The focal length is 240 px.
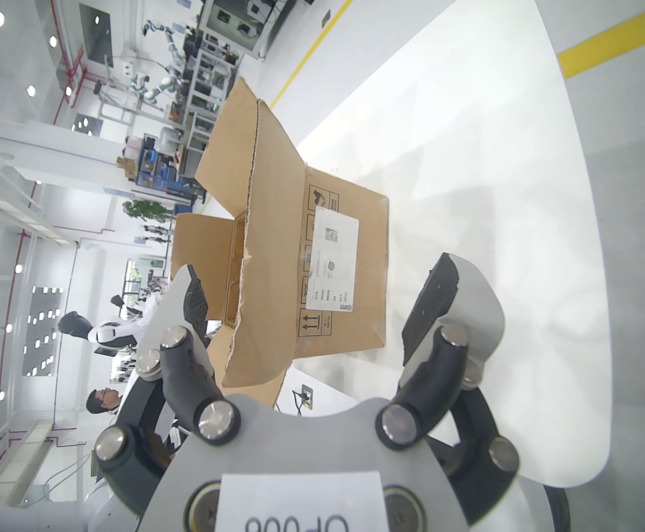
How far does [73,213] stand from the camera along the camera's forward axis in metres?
5.144

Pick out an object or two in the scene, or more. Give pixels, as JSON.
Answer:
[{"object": "box", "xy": [283, 212]}]

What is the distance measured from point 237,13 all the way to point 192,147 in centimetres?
248.0

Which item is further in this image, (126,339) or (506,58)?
(126,339)

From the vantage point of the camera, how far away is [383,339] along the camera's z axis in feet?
1.143

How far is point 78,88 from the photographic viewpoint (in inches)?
192.78

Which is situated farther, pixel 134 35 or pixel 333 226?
pixel 134 35

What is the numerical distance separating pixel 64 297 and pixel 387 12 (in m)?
7.634

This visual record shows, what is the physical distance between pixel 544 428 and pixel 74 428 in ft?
26.763

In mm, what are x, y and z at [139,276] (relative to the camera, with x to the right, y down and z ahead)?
(-4298, 440, 5882)

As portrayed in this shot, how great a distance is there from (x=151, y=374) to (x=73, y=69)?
821.5cm

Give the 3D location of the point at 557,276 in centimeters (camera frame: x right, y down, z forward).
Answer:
(22.4, 1.6, 20.4)

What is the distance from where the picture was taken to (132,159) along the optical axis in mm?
4598

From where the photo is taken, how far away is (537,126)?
22.7 centimetres

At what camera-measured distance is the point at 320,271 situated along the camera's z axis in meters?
0.297

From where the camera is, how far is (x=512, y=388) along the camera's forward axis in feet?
0.715

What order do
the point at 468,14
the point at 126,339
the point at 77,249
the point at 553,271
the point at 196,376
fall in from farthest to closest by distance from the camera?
the point at 77,249
the point at 126,339
the point at 468,14
the point at 553,271
the point at 196,376

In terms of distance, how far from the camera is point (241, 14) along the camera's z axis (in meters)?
2.614
